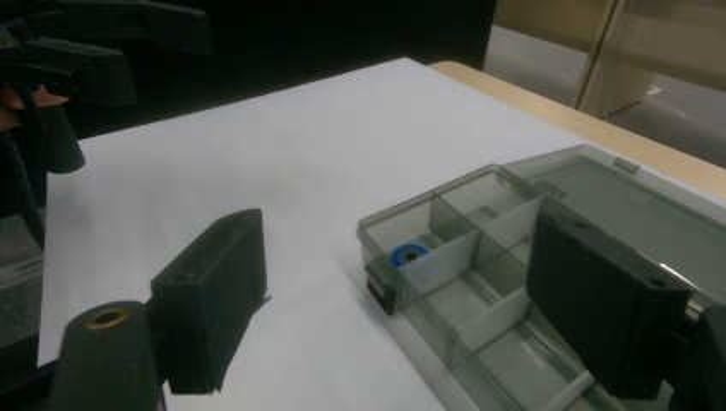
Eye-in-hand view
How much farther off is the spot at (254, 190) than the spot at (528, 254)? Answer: about 7.6cm
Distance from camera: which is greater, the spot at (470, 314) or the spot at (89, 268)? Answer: the spot at (89, 268)
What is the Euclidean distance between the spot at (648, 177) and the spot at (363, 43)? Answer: about 80.0cm
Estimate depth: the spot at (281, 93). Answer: about 52.2cm
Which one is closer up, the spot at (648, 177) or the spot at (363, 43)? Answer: the spot at (648, 177)
